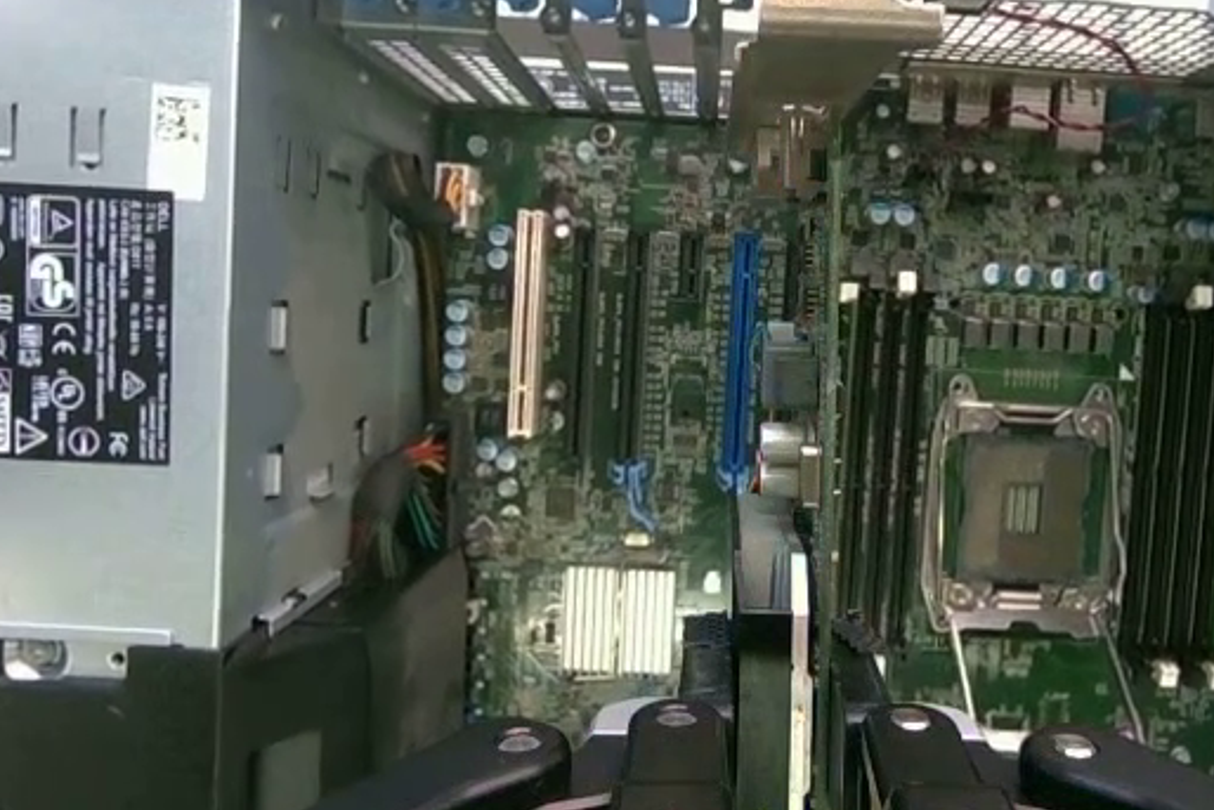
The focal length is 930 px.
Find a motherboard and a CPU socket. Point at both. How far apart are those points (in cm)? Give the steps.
Motherboard: at (1035, 334), depth ≈ 36.3 cm
CPU socket: at (1021, 546), depth ≈ 36.8 cm
Offset in the image plane ≈ 8.4 cm
Depth offset = 36.8 - 36.3 = 0.5 cm
Distance = √(offset in the image plane² + depth offset²) = √(8.4² + 0.5²) = 8.4 cm
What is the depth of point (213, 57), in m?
0.213
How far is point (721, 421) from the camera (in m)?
0.365
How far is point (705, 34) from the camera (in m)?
0.252
